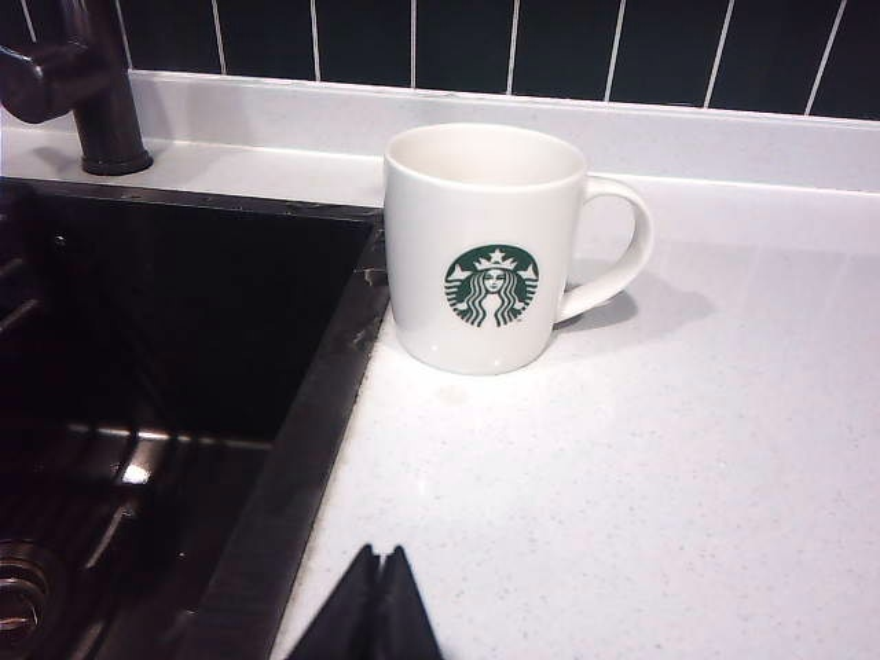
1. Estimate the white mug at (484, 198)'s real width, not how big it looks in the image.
That'd be about 0.124 m.
